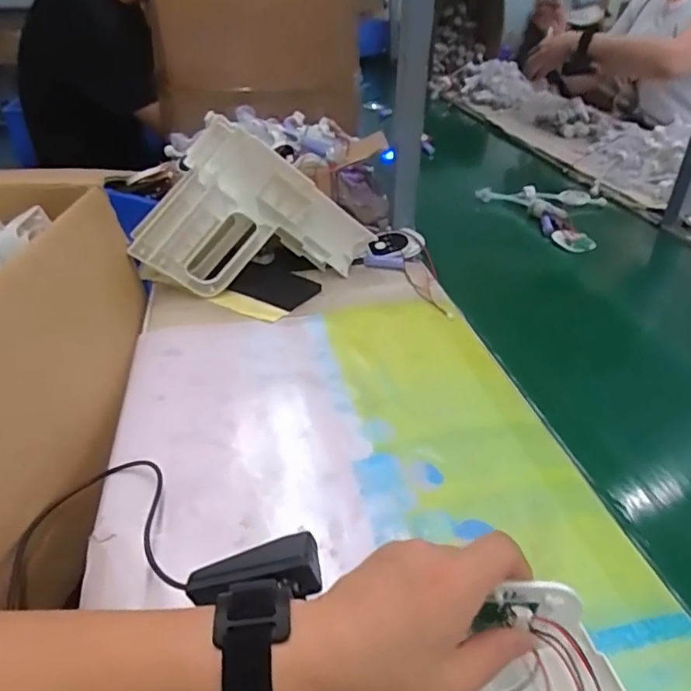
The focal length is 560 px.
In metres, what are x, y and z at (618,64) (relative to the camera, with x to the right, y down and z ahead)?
(0.579, -0.597, 1.184)

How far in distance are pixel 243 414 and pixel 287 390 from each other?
46mm

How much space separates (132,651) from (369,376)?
1.025 feet

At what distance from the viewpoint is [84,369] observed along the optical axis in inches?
17.77

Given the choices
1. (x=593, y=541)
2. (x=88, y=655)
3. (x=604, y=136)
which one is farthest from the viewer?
(x=604, y=136)

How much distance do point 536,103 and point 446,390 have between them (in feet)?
4.165

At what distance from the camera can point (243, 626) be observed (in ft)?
0.828

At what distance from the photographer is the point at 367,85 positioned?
178.3 centimetres

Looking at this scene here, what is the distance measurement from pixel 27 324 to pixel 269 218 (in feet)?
1.051

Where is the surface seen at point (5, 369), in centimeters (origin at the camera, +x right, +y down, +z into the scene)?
(-22.8, 1.6, 37.4)

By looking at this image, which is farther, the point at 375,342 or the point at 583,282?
the point at 583,282

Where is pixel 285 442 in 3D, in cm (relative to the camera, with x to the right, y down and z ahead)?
(-4.9, 7.8, 45.0)

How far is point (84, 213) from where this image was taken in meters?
0.549

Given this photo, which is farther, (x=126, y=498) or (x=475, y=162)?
(x=475, y=162)

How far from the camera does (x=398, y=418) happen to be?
0.475m

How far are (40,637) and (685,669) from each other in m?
0.332

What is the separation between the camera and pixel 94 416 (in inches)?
18.03

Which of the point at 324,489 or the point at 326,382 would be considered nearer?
the point at 324,489

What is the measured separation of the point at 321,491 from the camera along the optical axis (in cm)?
41.3

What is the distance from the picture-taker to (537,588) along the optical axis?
27.6 centimetres

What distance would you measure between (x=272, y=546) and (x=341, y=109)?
0.927 meters

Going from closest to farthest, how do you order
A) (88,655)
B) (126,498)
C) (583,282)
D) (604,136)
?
(88,655), (126,498), (604,136), (583,282)

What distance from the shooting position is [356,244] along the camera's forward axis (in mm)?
681
